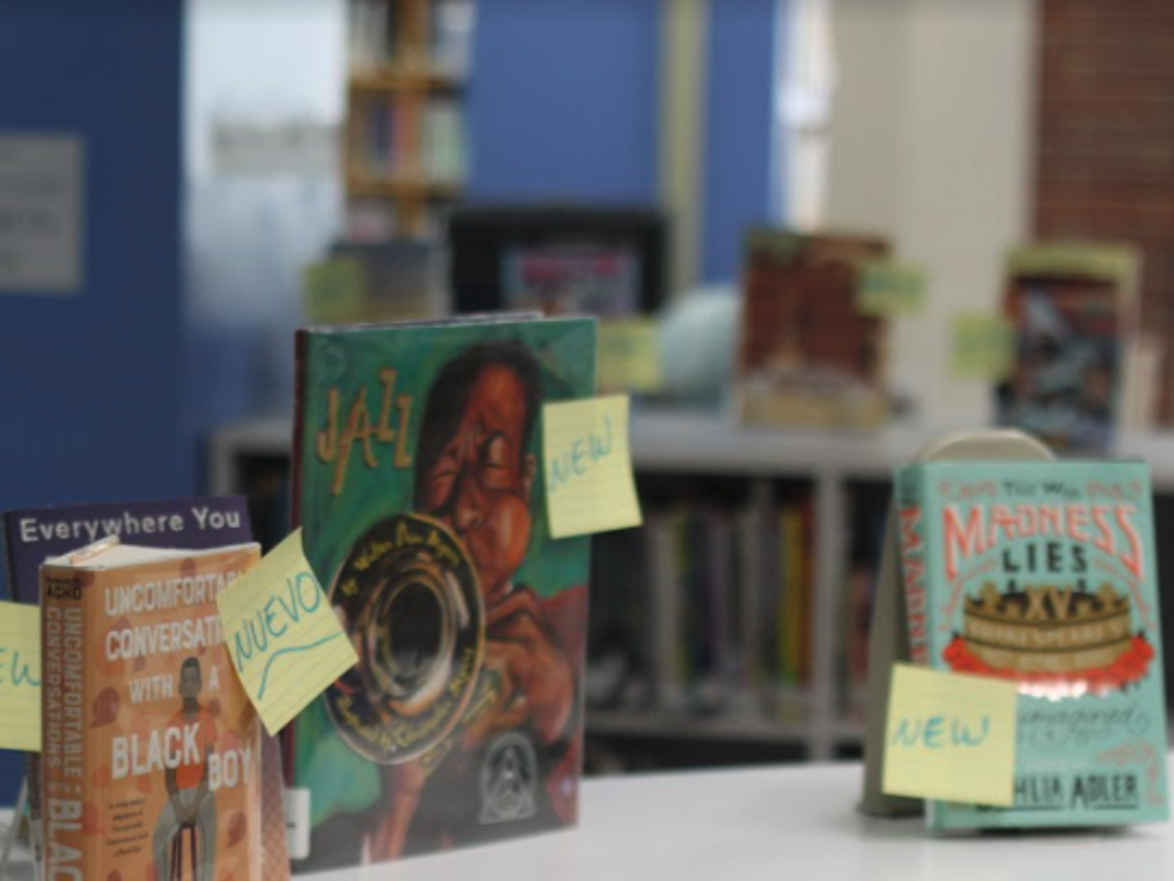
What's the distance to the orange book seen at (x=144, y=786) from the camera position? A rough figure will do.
177 centimetres
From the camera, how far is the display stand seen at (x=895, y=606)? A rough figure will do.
221 centimetres
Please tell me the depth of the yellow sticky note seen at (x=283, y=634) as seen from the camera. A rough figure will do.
187 centimetres
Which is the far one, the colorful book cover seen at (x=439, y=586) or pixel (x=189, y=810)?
the colorful book cover seen at (x=439, y=586)
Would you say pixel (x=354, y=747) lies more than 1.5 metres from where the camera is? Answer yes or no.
yes
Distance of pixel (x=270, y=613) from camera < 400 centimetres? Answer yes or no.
yes
